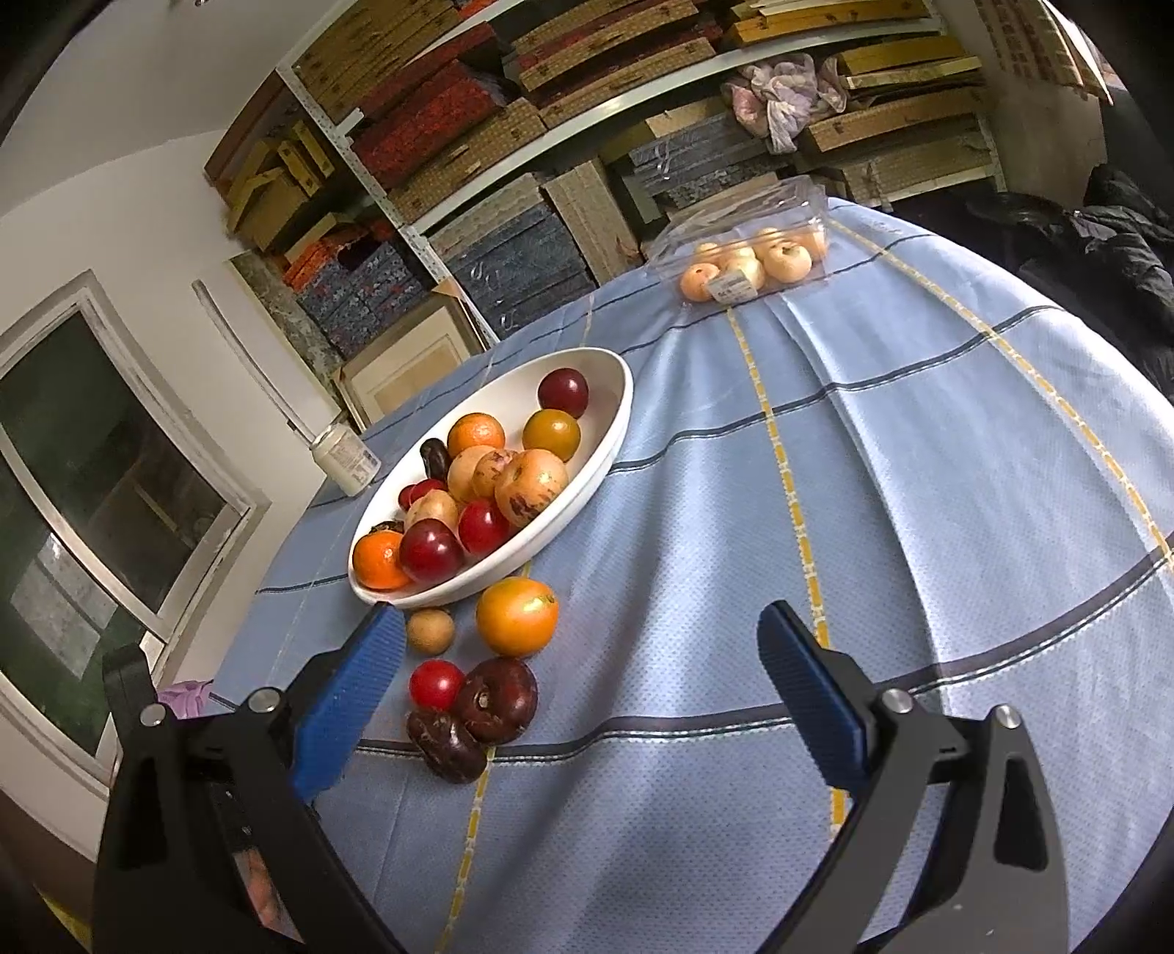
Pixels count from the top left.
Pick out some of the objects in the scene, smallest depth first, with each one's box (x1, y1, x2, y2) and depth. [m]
- small brown round fruit: [406, 709, 487, 784]; 0.158 m
- small brown round fruit: [451, 658, 539, 745]; 0.174 m
- orange fruit: [475, 577, 558, 657]; 0.191 m
- red cherry tomato: [409, 660, 464, 711]; 0.191 m
- small brown round fruit: [406, 608, 455, 655]; 0.228 m
- small brown round fruit: [495, 449, 568, 528]; 0.239 m
- red cherry tomato: [457, 499, 513, 557]; 0.253 m
- orange fruit: [352, 530, 412, 590]; 0.266 m
- small brown round fruit: [471, 448, 515, 498]; 0.269 m
- small brown round fruit: [522, 409, 581, 462]; 0.280 m
- small brown round fruit: [404, 490, 458, 532]; 0.294 m
- small brown round fruit: [448, 445, 497, 503]; 0.300 m
- small brown round fruit: [762, 242, 812, 284]; 0.315 m
- clear plastic fruit container: [648, 175, 831, 305]; 0.332 m
- orange fruit: [447, 412, 506, 459]; 0.339 m
- small brown round fruit: [679, 262, 721, 302]; 0.379 m
- white oval bowl: [348, 348, 633, 610]; 0.405 m
- white can: [311, 422, 381, 497]; 0.501 m

